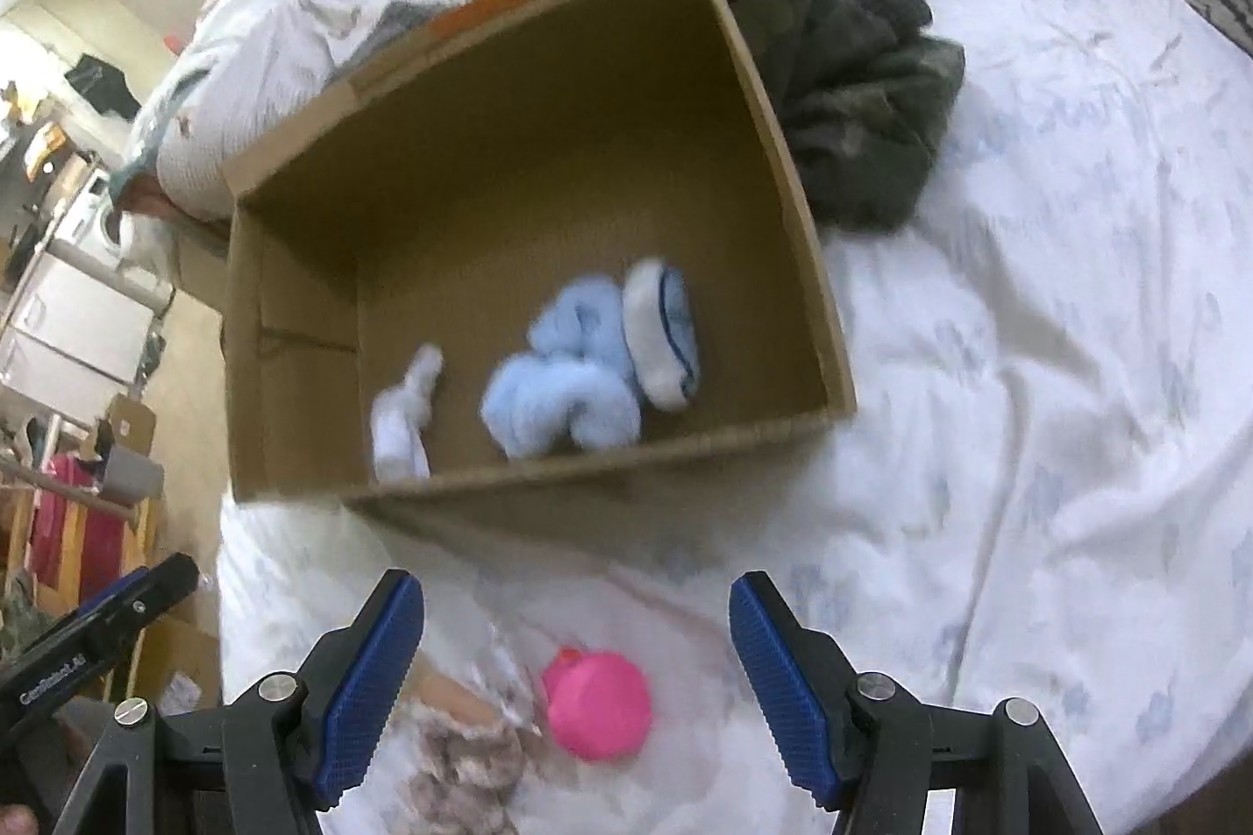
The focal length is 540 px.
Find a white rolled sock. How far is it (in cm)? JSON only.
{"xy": [403, 416], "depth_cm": 28.0}
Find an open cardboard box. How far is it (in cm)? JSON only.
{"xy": [769, 124], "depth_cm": 13.5}
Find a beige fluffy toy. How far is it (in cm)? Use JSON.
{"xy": [460, 808], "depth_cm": 20.5}
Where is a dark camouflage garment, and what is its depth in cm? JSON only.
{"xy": [857, 89], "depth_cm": 19.0}
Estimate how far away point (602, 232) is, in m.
0.264
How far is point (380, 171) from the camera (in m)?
0.262
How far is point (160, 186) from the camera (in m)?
0.422
